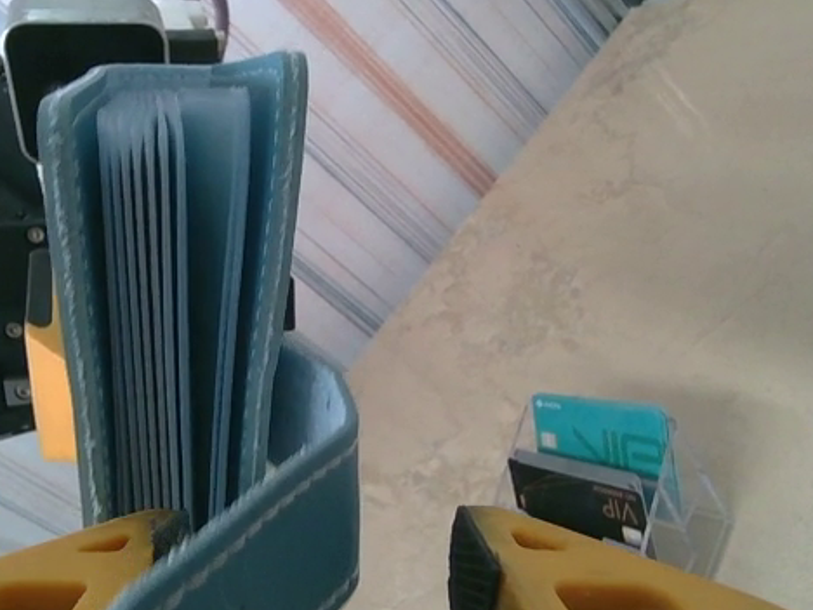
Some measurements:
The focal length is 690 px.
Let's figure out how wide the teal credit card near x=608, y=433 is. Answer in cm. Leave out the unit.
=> 3.6
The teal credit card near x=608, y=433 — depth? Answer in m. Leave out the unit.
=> 0.366
